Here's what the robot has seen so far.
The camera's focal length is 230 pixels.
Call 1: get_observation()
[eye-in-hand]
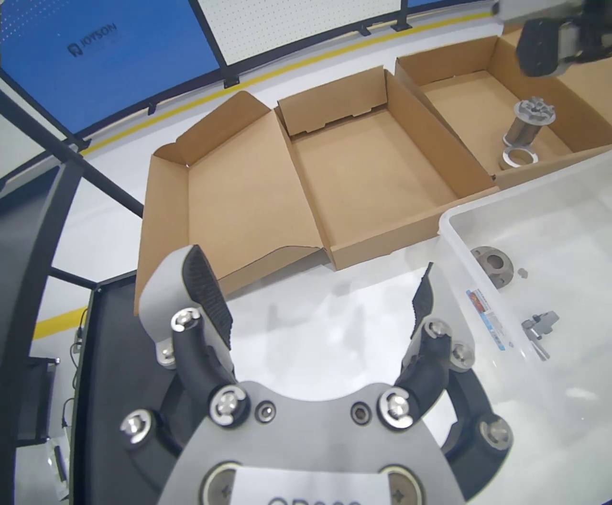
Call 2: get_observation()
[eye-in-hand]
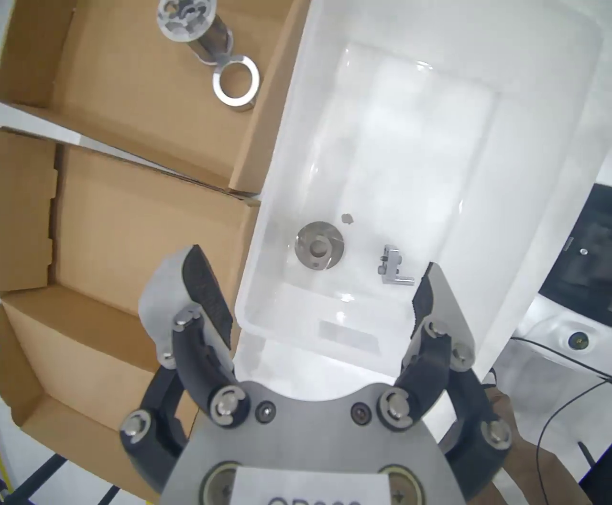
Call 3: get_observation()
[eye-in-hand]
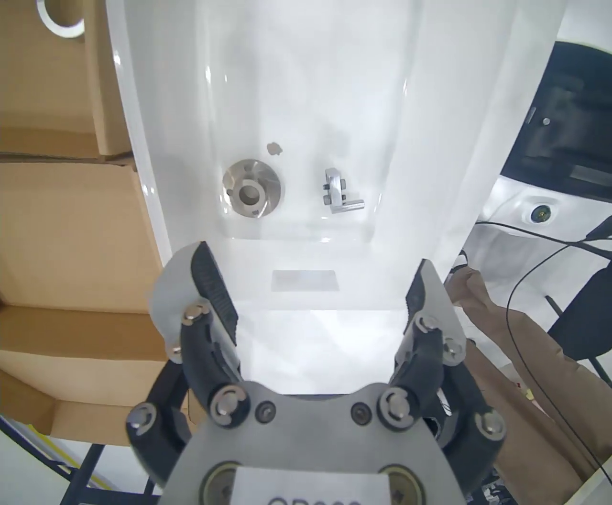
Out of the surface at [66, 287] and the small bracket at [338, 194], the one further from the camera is the surface at [66, 287].
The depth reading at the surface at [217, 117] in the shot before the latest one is 24.4 cm.
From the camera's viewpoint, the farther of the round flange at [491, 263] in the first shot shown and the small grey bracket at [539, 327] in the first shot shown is the round flange.
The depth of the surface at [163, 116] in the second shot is 24.8 cm.
